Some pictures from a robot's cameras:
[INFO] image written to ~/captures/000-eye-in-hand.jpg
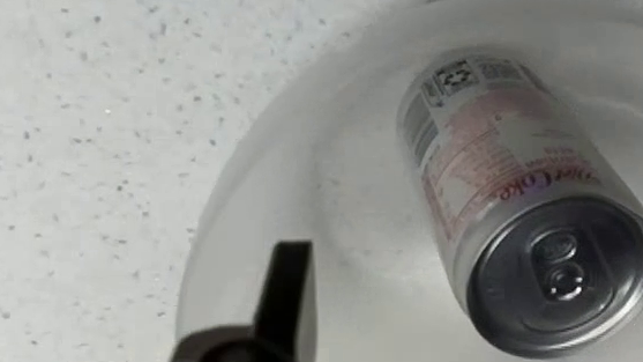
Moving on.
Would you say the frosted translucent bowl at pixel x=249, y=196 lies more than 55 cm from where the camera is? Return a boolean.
false
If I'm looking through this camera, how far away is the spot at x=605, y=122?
25.7 cm
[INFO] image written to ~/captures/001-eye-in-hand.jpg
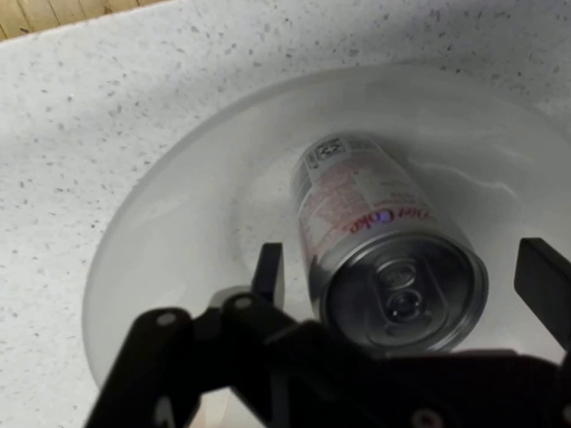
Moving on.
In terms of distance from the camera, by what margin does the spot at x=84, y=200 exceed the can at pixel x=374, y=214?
9.0 cm
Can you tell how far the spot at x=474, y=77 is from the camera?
20.8 cm
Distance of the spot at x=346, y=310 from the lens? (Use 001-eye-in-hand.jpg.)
13.7 cm
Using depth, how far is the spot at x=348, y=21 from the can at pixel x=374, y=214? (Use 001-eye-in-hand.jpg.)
10.5 cm
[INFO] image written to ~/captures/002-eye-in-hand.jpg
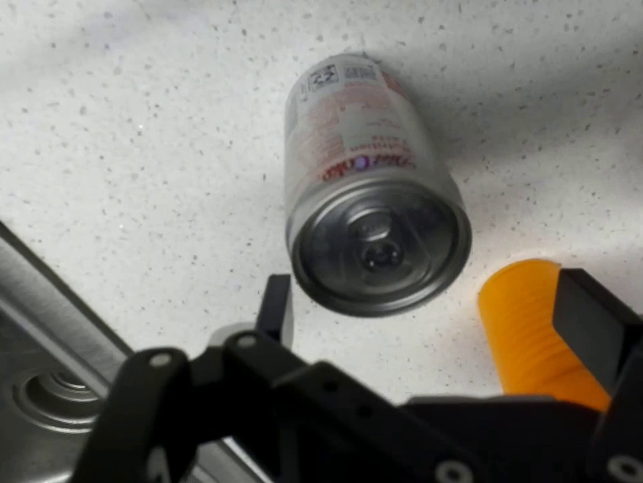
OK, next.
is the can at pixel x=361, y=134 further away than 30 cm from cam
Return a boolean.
false
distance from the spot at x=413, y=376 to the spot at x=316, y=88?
23.4 cm
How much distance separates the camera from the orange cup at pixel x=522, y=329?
25.6 cm
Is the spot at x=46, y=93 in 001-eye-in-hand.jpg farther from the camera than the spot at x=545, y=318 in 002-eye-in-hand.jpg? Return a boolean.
false
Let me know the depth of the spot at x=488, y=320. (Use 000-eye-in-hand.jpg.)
22.4 cm
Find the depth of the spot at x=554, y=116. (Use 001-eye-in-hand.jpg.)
21.9 cm
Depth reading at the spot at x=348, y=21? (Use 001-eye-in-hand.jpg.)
19.4 cm
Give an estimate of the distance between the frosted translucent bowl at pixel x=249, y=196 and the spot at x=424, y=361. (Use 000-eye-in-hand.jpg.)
14.4 cm
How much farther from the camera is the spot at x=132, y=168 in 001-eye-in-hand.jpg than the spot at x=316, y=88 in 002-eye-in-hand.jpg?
3.0 cm
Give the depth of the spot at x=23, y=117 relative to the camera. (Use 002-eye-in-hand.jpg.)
22.0 cm
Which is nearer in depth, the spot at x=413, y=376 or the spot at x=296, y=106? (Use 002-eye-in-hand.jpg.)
the spot at x=296, y=106
